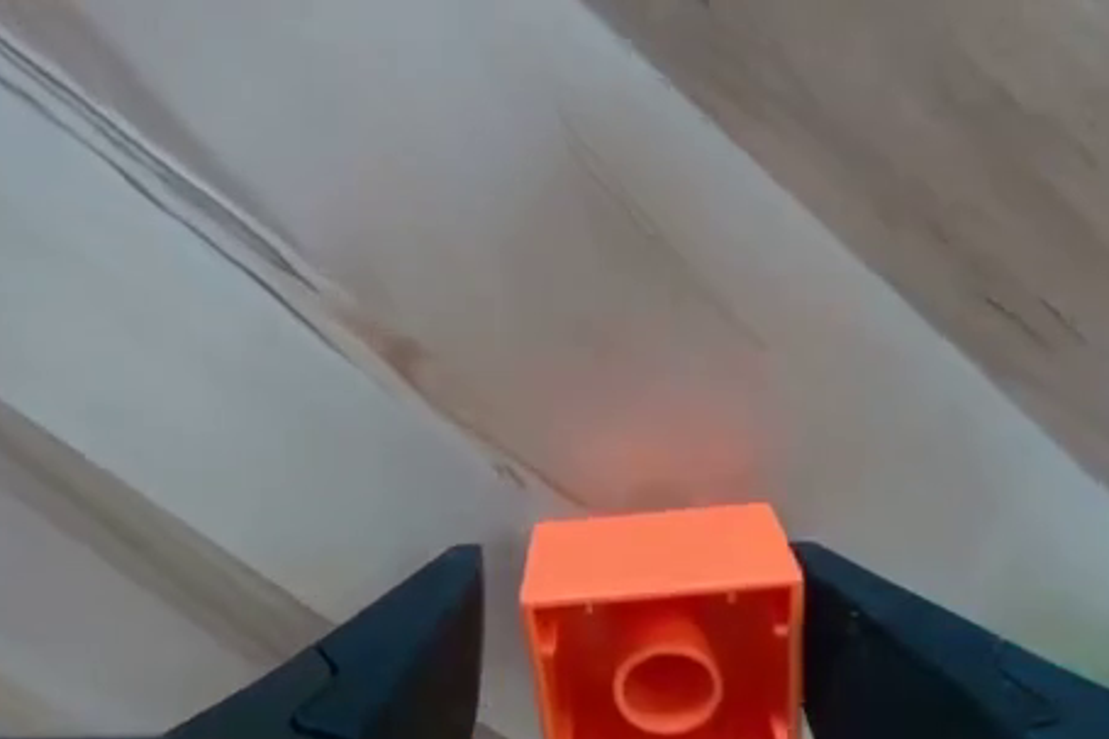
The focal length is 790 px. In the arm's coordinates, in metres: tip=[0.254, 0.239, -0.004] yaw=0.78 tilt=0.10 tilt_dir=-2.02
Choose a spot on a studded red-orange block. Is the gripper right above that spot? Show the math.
Studded red-orange block: pixel (664, 589)
Going straight down, the gripper lands at: (644, 575)
Gap right in the picture ~ 0.002 m
Gap up in the picture ~ 0.011 m
Picture right, in the arm's axes = (cos(yaw), sin(yaw)) = (cos(0.78), sin(0.78)) = (0.711, 0.703)
Picture up, in the arm's axes = (-sin(yaw), cos(yaw)) = (-0.703, 0.711)
Move = gap right * picture right + gap up * picture up = 0.002 * (0.711, 0.703) + 0.011 * (-0.703, 0.711) = (-0.006, 0.009) m
New position = tip + move = (0.254, 0.239) + (-0.006, 0.009) = (0.248, 0.248) m
Distance to move = sqrt((-0.006)**2 + 0.009**2) = 0.011 m
Lined up (within 0.02 m)? 0.011 < 0.02, so yes
